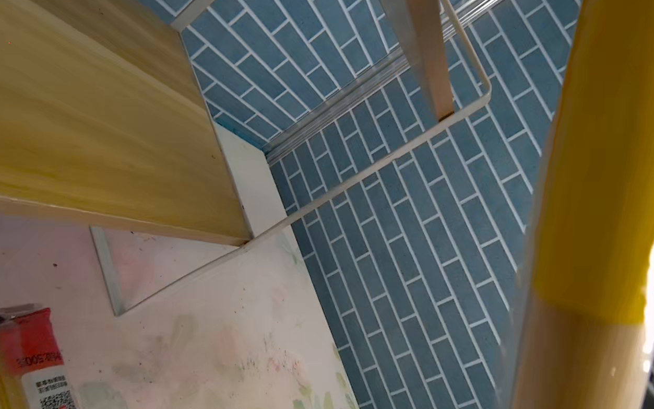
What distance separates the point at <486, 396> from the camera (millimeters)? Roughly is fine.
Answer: The point at <486, 396> has a depth from the camera of 619 millimetres.
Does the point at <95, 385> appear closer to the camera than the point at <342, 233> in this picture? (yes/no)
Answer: Yes
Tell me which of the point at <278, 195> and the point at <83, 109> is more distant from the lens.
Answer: Of the point at <278, 195> and the point at <83, 109>, the one with the larger depth is the point at <278, 195>.
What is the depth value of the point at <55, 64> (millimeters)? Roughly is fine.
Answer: The depth at the point at <55, 64> is 206 millimetres.
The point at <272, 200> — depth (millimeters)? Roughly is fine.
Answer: The range from the camera to the point at <272, 200> is 750 millimetres.
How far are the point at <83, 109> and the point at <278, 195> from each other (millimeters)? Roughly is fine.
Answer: As the crow flies, the point at <83, 109> to the point at <278, 195> is 577 millimetres.
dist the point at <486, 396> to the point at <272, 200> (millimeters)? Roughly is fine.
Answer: Measured in 3D, the distance from the point at <486, 396> to the point at <272, 200> is 564 millimetres.
